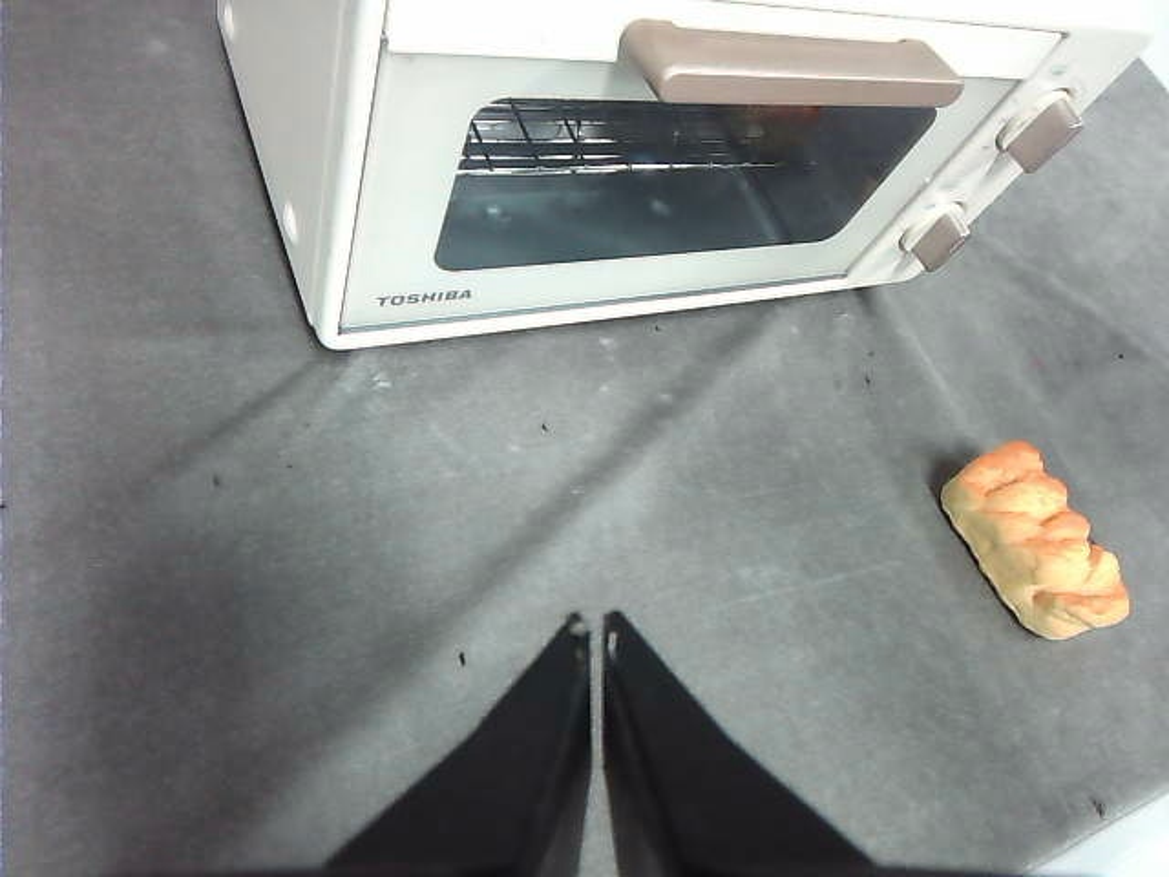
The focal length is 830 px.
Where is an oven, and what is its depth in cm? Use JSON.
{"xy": [364, 185], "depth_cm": 27.3}
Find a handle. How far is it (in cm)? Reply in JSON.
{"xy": [795, 68], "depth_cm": 26.9}
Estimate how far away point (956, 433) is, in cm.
50.4
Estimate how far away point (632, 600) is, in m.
0.372
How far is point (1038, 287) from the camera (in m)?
0.617
